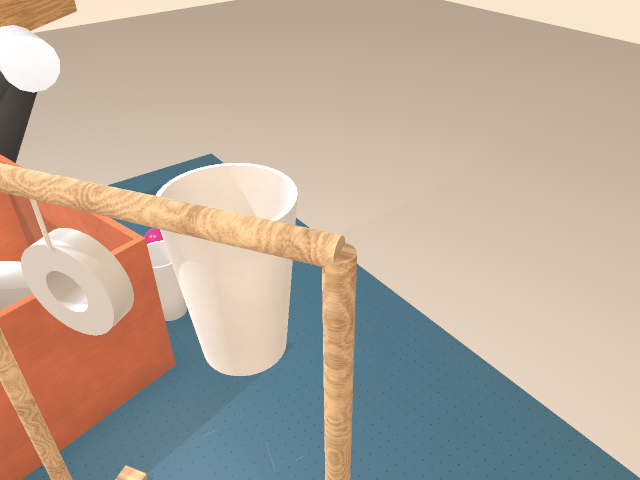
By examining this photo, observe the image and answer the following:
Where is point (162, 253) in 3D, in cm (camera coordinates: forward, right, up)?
(85.2, -24.3, -2.1)

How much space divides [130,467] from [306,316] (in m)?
0.332

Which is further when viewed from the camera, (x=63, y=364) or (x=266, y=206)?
(x=63, y=364)

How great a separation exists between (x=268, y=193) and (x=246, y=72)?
365.0cm

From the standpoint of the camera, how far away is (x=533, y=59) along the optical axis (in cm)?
391.9

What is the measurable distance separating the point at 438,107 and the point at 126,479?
9.611 feet

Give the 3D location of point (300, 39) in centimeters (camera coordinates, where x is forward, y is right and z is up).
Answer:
(442.5, -15.6, 160.9)

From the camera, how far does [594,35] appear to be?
4.399 m

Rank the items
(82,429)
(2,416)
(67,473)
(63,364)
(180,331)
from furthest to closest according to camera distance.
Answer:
1. (180,331)
2. (82,429)
3. (63,364)
4. (2,416)
5. (67,473)

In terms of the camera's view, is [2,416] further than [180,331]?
No

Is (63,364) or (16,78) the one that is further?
(16,78)

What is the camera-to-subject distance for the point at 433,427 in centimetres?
69.5

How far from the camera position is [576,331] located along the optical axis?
170.5cm

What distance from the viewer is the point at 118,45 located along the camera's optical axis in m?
4.359

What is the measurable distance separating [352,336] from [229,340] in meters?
0.088

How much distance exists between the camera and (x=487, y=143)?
110.52 inches

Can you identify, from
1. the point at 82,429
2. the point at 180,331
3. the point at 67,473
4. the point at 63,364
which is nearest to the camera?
the point at 67,473

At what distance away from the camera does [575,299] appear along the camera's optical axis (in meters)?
1.826

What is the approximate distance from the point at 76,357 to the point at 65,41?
4.573 meters

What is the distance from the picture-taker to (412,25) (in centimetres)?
473.2

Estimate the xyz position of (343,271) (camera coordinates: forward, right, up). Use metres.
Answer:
(0.239, 0.010, -0.014)

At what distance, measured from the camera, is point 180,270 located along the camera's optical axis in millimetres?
298

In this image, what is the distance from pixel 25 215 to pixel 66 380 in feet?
1.176
